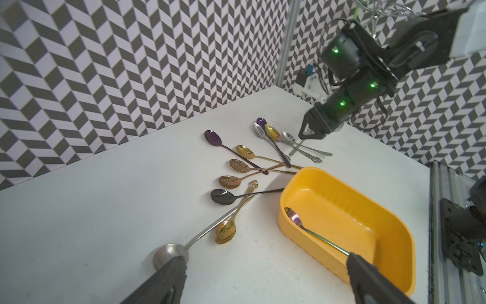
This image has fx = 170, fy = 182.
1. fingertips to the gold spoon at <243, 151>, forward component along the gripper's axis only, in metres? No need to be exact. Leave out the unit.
0.36
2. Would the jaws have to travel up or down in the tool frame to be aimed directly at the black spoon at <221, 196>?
down
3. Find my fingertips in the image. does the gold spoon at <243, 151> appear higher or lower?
higher
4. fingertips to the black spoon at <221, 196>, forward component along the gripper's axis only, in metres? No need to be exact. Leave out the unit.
0.22
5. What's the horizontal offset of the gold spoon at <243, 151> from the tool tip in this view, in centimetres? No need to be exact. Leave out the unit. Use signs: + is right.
-3
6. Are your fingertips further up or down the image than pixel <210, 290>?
up
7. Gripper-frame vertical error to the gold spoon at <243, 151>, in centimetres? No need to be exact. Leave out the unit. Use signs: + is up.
-10
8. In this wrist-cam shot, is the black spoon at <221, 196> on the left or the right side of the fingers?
left
